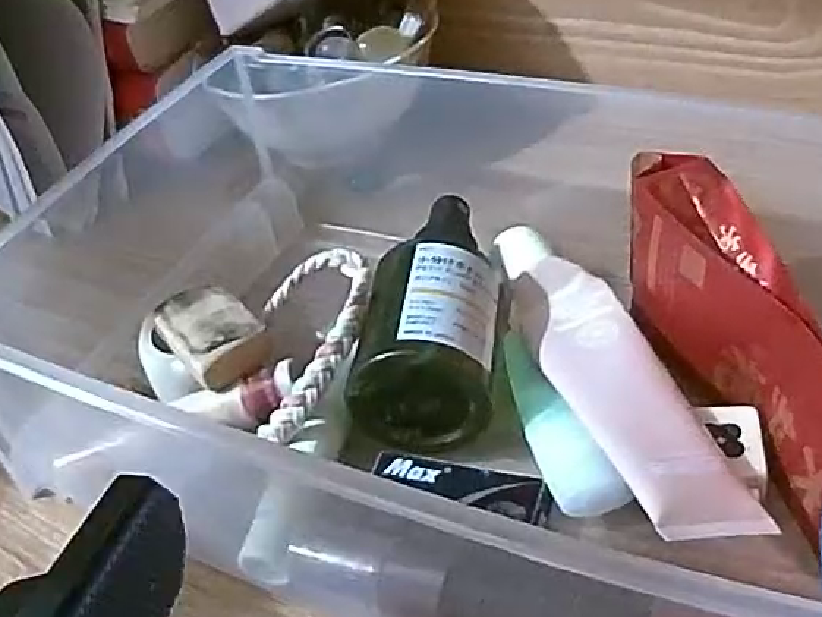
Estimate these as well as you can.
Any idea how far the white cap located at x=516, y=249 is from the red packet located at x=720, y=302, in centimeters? Roughly 8.5 cm in a straight line.
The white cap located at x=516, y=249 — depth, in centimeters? Its depth is about 30.2 cm.
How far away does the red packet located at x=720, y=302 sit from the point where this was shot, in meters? I'd estimate 0.236 m.
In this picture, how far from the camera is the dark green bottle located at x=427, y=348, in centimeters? I'd say 23.6 cm.
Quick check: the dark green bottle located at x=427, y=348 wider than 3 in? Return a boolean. False
